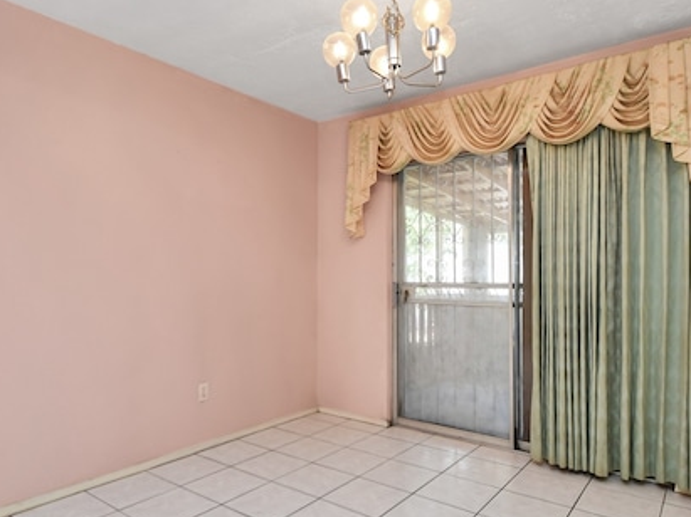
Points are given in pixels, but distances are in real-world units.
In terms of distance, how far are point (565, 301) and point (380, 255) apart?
1.40 m

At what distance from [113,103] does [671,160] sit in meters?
3.04

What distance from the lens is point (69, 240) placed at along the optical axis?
8.27 feet

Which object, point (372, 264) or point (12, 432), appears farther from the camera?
point (372, 264)

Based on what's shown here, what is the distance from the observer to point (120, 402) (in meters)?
2.68

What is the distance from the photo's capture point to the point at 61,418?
2.43m

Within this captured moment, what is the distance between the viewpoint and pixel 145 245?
9.37 feet

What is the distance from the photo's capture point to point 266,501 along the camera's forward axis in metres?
2.38

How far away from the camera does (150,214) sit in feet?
9.49

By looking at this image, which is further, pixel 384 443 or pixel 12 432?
pixel 384 443

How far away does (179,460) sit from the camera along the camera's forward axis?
291 cm

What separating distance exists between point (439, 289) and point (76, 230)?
2381mm

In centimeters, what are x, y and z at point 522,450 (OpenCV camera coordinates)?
(116, 127, 310)

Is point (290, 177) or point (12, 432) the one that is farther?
point (290, 177)

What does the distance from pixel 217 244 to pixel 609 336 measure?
248 centimetres

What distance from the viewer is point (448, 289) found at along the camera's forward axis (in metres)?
3.51

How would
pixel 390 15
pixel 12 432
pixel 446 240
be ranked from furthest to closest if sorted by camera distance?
pixel 446 240 → pixel 12 432 → pixel 390 15

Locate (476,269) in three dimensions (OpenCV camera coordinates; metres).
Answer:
(0.91, 0.09, 3.37)

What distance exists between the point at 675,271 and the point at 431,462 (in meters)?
1.73

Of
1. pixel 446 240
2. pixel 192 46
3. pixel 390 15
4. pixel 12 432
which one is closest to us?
pixel 390 15

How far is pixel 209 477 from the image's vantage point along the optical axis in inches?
105

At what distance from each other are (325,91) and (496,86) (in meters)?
1.15

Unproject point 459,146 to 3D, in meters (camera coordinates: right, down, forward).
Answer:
(0.75, -0.73, 3.24)
